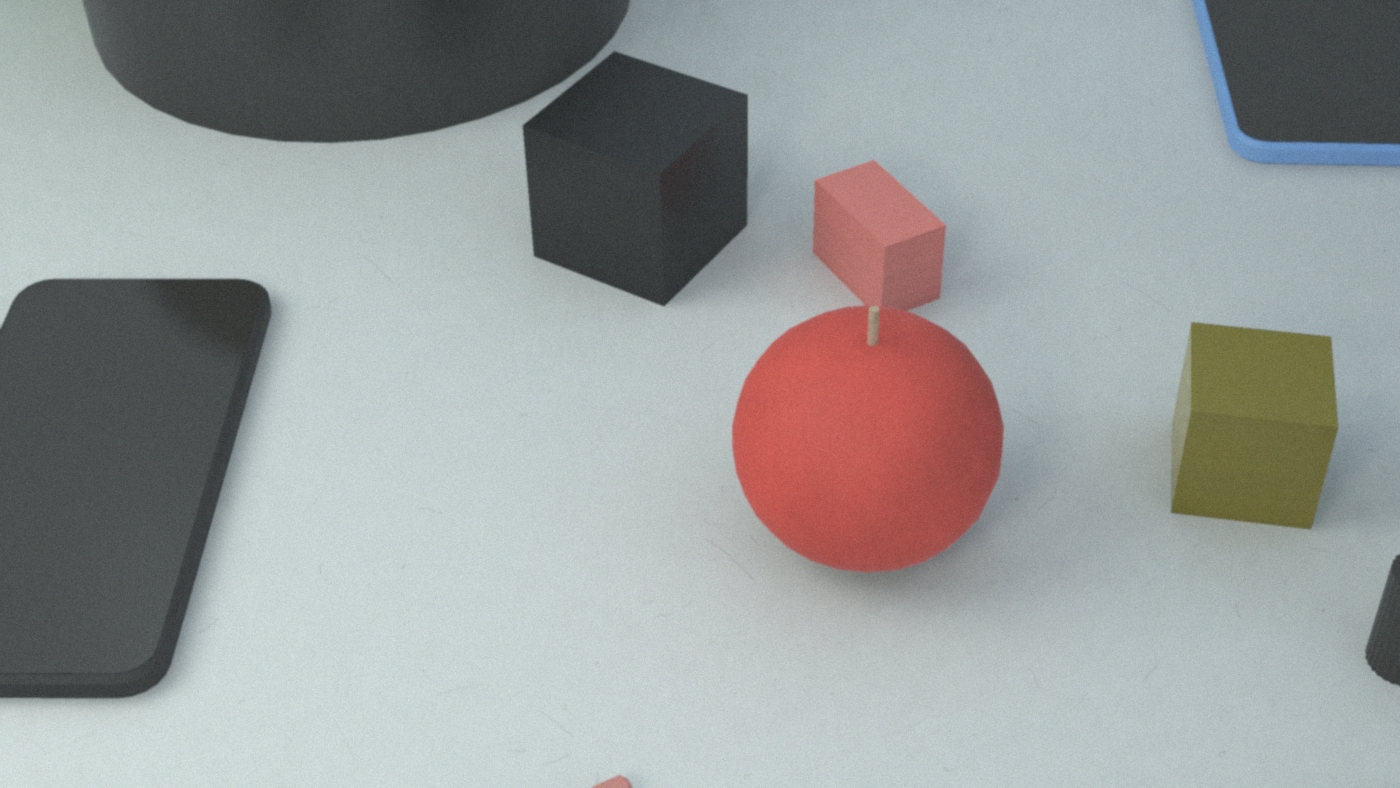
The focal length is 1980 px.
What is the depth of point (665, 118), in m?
0.571
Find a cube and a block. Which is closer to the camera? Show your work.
Cube: at (638, 176), depth ≈ 55.5 cm
Block: at (1253, 425), depth ≈ 48.9 cm
Depths: 48.9 < 55.5
Closer: block
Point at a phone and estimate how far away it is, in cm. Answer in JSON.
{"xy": [113, 470], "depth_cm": 51.9}
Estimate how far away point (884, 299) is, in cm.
57.0
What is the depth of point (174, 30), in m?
0.632
